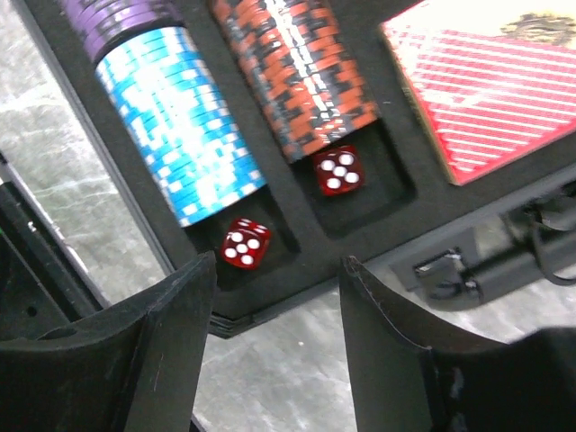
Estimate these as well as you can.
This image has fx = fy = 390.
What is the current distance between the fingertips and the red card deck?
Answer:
The gap from the gripper tips to the red card deck is around 0.112 m.
